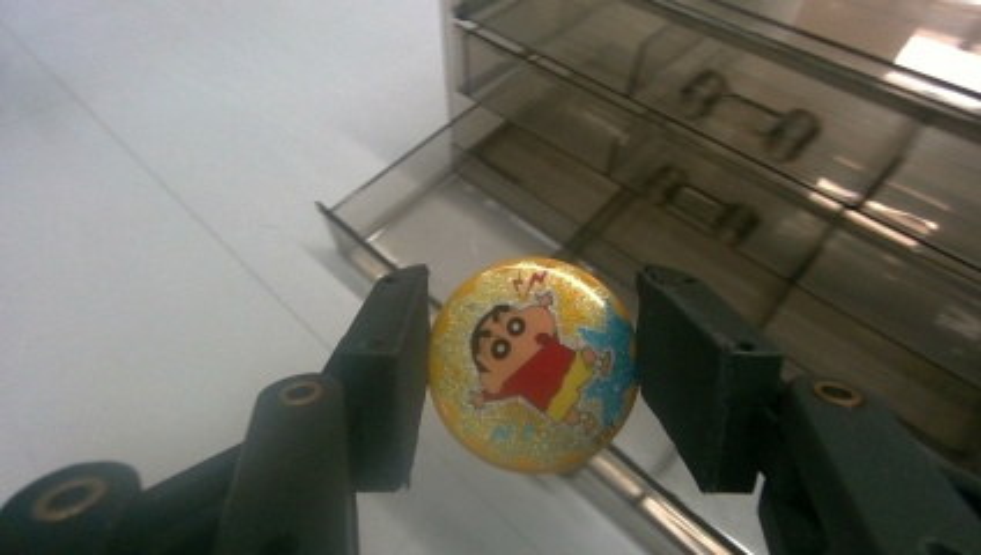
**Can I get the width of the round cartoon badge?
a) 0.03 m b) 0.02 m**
a

